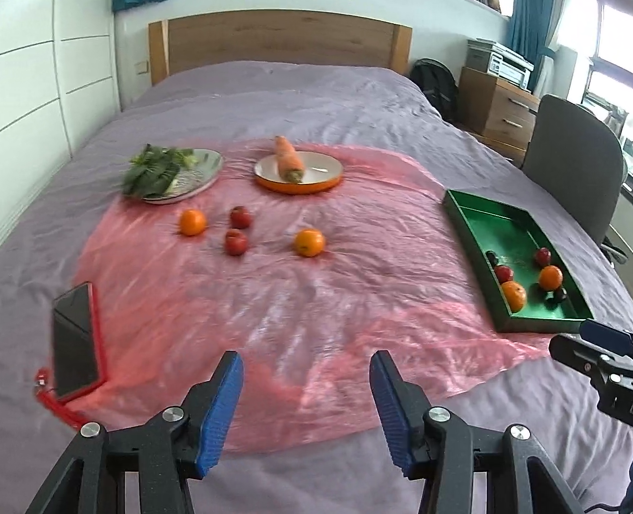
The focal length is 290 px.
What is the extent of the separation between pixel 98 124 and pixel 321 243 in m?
1.613

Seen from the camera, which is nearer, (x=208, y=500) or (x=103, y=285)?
(x=208, y=500)

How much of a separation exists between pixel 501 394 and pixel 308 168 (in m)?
0.502

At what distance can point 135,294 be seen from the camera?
296 millimetres

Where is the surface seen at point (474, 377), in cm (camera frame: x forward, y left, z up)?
(25.1, -16.5, -12.0)

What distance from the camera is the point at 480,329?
0.299 m

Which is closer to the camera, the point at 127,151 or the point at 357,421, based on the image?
the point at 357,421

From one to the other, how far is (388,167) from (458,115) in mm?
1614

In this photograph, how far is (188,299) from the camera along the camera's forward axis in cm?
29.7

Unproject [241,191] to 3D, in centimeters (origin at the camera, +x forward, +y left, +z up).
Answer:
(49.5, 13.0, 11.7)

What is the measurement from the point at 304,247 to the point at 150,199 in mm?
295

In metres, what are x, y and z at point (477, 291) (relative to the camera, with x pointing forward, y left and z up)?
(0.352, -0.218, -0.043)

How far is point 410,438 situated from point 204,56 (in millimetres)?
1863

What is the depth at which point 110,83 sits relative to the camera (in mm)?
1221

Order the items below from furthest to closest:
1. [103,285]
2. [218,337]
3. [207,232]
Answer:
[207,232] → [103,285] → [218,337]

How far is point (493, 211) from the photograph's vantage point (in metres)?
0.526

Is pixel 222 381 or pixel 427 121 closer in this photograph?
pixel 222 381

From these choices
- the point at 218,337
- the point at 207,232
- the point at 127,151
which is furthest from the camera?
the point at 127,151

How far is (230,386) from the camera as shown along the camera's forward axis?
0.095 m

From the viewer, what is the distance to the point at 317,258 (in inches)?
14.51

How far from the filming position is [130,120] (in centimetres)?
83.8

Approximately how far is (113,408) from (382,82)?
161.2 cm

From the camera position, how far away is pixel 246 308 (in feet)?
0.976
